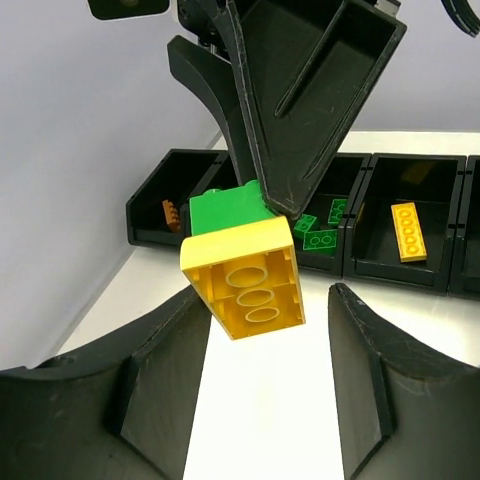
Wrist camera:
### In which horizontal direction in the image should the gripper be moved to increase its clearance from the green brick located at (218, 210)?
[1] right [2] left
[1]

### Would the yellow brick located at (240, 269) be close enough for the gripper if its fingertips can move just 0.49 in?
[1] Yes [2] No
[2]

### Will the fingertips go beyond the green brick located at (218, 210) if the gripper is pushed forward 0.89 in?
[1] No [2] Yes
[2]

